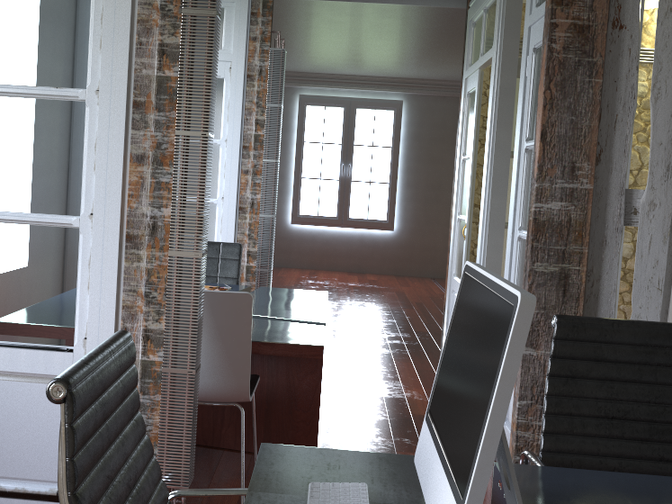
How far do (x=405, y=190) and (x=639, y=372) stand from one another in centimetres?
1010

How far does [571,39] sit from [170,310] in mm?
1553

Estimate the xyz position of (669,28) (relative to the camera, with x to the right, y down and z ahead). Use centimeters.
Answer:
(104, -70, 254)

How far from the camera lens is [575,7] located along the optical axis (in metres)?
2.49

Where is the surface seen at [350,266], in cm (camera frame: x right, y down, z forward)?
(22, 23, 1239)

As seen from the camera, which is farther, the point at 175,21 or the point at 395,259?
the point at 395,259

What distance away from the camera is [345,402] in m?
4.99

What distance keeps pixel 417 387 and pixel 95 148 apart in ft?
11.3

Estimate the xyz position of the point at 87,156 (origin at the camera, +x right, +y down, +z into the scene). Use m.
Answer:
(-0.84, -0.32, 2.64)

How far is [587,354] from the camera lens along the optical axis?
2.27 m

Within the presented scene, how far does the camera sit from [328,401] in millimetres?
4980

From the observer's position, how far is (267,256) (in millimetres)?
5802

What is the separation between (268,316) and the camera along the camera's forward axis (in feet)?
13.2

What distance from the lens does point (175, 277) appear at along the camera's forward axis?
2.63 metres

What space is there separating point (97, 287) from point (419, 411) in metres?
2.75

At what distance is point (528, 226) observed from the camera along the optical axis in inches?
102

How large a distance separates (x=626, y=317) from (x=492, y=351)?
5.34 m

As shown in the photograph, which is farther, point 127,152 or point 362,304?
point 362,304

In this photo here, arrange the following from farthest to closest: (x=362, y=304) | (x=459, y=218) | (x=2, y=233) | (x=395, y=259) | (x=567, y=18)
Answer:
(x=395, y=259) > (x=362, y=304) > (x=459, y=218) > (x=2, y=233) > (x=567, y=18)

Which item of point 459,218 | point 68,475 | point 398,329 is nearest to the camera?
point 68,475

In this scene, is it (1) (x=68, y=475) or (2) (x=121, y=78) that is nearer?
(1) (x=68, y=475)

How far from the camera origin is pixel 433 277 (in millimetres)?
12405

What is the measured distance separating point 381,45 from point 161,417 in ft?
24.2
